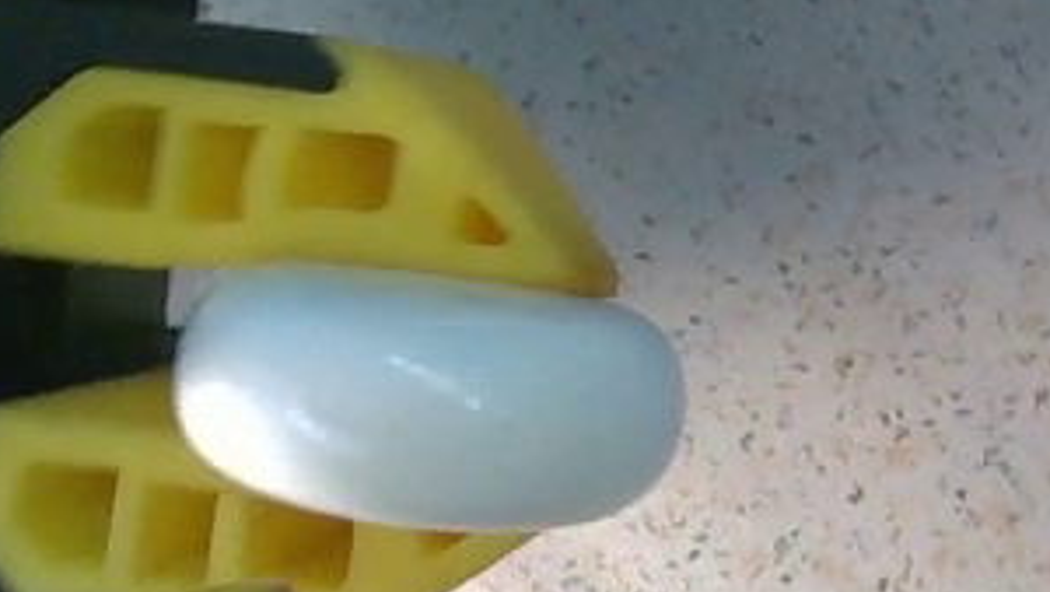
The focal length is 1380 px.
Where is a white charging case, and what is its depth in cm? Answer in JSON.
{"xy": [432, 401], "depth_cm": 12.3}
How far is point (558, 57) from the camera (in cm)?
30.4
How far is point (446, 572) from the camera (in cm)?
14.0
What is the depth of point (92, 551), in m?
0.140
